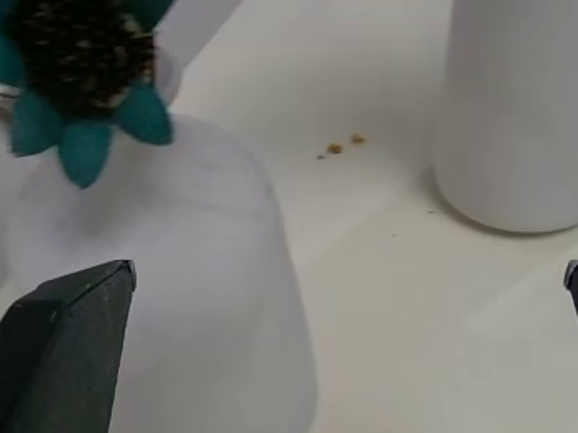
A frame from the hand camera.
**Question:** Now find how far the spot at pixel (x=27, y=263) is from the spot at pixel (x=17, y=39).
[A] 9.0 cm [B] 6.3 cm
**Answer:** [B]

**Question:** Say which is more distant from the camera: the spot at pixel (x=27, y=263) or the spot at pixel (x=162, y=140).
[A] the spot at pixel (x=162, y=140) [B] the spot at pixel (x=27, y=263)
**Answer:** [B]

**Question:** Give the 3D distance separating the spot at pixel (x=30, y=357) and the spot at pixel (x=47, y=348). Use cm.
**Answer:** 0.2 cm

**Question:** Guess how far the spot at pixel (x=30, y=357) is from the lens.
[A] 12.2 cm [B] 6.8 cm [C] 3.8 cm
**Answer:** [B]

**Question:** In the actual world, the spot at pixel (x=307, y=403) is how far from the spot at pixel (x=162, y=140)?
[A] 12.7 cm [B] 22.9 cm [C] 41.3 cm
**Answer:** [A]

